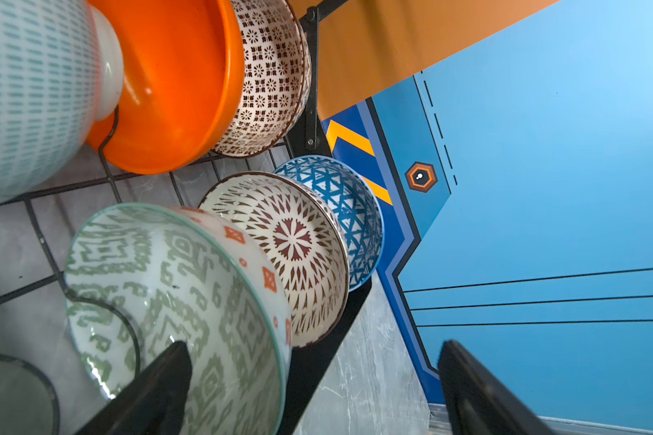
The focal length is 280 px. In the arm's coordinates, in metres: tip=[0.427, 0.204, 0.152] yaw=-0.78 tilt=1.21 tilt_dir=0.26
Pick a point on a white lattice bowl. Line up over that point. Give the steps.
White lattice bowl: at (276, 85)
Spot straight below the gripper: (282, 354)
Offset right in the picture ≈ 0.016 m (measured in the arm's xy plane; from this camera angle, the point appears left of the landing spot)
Offset up in the picture ≈ 0.167 m
Picture right, in the arm's axes = (cos(yaw), sin(yaw)) = (cos(-0.78), sin(-0.78)) = (0.711, -0.703)
Picture up, in the arm's axes = (-sin(yaw), cos(yaw)) = (0.703, 0.711)
Move = offset right × picture right + offset up × picture up = 0.016 × (0.711, -0.703) + 0.167 × (0.703, 0.711) = (0.129, 0.107) m
Goal = tip + move = (0.427, 0.204) + (0.129, 0.107) = (0.556, 0.311) m
Length of the move = √(0.129² + 0.107²) = 0.168 m
Lined up already (within 0.02 m)? 0.168 ≥ 0.02, so no
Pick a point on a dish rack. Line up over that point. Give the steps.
Dish rack: at (308, 125)
Spot straight below the gripper: (282, 354)
Offset right in the picture ≈ 0.084 m
Offset up in the picture ≈ 0.190 m
Picture right, in the arm's axes = (cos(yaw), sin(yaw)) = (cos(-0.78), sin(-0.78)) = (0.711, -0.703)
Picture up, in the arm's axes = (-sin(yaw), cos(yaw)) = (0.703, 0.711)
Move = offset right × picture right + offset up × picture up = 0.084 × (0.711, -0.703) + 0.190 × (0.703, 0.711) = (0.193, 0.076) m
Goal = tip + move = (0.427, 0.204) + (0.193, 0.076) = (0.620, 0.280) m
Length of the move = √(0.193² + 0.076²) = 0.207 m
Lined up already (within 0.02 m)? 0.207 ≥ 0.02, so no
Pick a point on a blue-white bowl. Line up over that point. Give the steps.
Blue-white bowl: at (325, 174)
Spot straight below the gripper: (282, 354)
Offset right in the picture ≈ 0.076 m
Offset up in the picture ≈ 0.123 m
Picture right, in the arm's axes = (cos(yaw), sin(yaw)) = (cos(-0.78), sin(-0.78)) = (0.711, -0.703)
Picture up, in the arm's axes = (-sin(yaw), cos(yaw)) = (0.703, 0.711)
Move = offset right × picture right + offset up × picture up = 0.076 × (0.711, -0.703) + 0.123 × (0.703, 0.711) = (0.141, 0.034) m
Goal = tip + move = (0.427, 0.204) + (0.141, 0.034) = (0.568, 0.238) m
Length of the move = √(0.141² + 0.034²) = 0.145 m
Lined up already (within 0.02 m)? 0.145 ≥ 0.02, so no
